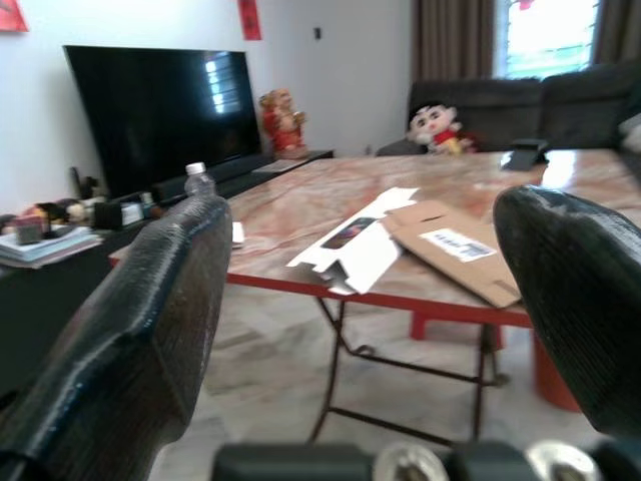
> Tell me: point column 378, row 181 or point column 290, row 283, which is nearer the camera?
point column 290, row 283
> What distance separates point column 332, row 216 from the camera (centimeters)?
77.6 cm
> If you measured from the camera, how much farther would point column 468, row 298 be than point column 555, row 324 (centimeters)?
36.6 cm
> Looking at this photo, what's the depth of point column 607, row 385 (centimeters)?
6.7 cm
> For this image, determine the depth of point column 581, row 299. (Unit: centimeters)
6.9 cm
